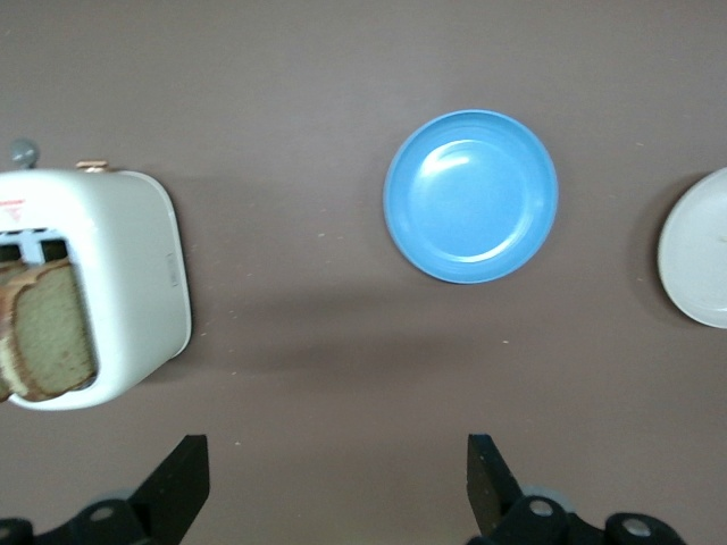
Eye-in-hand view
Q: A card covers exactly one half of the image, left or right. Which half must it be if the white toaster is showing?
A: right
Q: Is 'go left' good advice for getting the gripper to the white toaster, judging by the camera view?
A: yes
